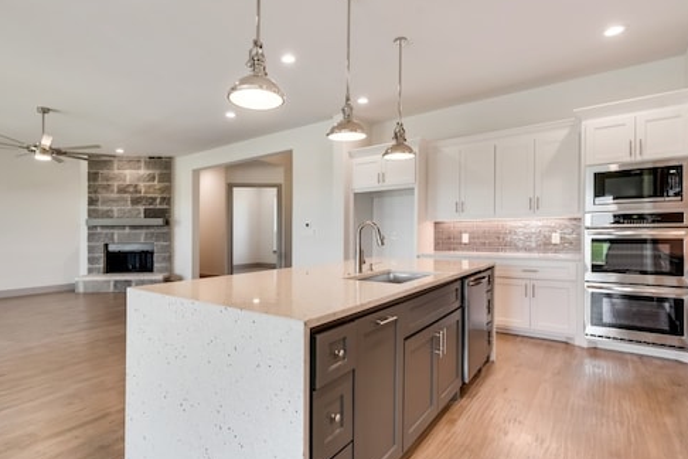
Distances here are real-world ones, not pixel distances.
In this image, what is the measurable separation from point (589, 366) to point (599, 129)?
7.18 feet

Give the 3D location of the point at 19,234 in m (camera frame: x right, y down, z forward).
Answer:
(-6.06, 0.09, 6.65)

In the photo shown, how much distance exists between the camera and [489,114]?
4.93 metres

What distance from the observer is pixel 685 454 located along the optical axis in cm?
215

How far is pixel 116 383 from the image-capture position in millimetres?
2850

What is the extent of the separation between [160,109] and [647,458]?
5616 millimetres

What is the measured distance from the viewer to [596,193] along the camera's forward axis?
3901 mm

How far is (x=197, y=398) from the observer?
149cm

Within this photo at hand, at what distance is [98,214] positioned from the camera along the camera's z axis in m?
7.57

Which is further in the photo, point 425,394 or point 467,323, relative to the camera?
point 467,323

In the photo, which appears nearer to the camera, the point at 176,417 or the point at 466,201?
the point at 176,417

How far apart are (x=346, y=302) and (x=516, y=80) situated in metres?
3.84

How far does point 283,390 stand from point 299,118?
4.75 metres

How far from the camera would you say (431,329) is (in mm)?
2158

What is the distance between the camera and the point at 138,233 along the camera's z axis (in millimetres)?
7838

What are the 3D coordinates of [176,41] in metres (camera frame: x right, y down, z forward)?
(-1.43, -1.59, 3.18)

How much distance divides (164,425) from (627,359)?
12.8ft

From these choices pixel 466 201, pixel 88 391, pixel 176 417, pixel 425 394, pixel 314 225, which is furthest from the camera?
pixel 314 225

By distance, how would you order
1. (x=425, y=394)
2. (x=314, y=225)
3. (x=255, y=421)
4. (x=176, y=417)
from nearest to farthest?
(x=255, y=421), (x=176, y=417), (x=425, y=394), (x=314, y=225)

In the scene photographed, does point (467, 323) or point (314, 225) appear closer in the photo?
point (467, 323)

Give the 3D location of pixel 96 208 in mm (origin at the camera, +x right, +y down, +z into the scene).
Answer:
(-5140, -423, 7555)

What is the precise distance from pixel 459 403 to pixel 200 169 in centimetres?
673

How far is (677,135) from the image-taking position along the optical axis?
357cm
